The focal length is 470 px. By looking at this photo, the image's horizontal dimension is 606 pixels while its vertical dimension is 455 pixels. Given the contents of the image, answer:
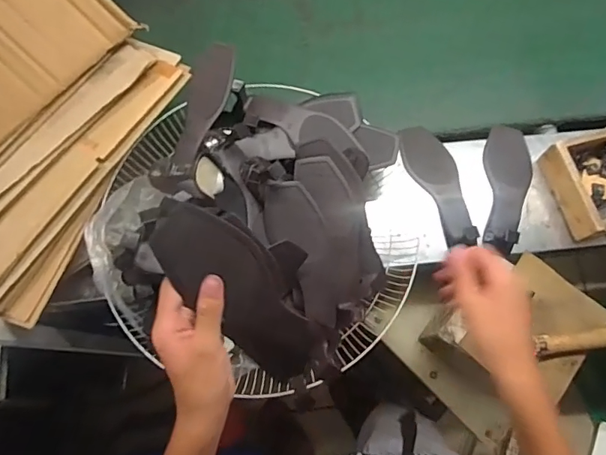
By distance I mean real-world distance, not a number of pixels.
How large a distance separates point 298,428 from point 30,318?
35.05 inches

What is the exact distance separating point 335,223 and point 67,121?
39.9 cm

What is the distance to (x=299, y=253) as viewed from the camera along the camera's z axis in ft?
1.960

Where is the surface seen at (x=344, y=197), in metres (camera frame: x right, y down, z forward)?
(0.056, -0.039, 0.630)

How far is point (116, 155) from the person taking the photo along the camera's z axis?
0.672 meters

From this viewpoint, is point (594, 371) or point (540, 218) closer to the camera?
point (540, 218)

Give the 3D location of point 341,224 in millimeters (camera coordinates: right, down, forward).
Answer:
(52, -5, 632)

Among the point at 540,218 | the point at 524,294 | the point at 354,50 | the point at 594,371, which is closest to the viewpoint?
the point at 524,294

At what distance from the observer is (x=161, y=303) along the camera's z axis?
0.412m

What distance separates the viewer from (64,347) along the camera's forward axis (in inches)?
30.51

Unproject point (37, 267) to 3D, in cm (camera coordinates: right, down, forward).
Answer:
(-34.3, 5.2, 63.2)

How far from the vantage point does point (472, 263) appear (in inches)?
18.87

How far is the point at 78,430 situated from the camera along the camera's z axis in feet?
4.052

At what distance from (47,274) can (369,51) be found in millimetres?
629

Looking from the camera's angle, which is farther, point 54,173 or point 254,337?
point 54,173

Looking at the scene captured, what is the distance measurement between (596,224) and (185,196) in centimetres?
57.1

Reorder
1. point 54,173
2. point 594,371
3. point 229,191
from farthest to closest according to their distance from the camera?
point 594,371 > point 54,173 > point 229,191

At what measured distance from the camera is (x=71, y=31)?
676 mm

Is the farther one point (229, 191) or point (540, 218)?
point (540, 218)

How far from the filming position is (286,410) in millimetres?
1348

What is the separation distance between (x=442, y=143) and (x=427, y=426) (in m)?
0.466

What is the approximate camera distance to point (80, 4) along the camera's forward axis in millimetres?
676

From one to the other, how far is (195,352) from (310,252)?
0.823 feet
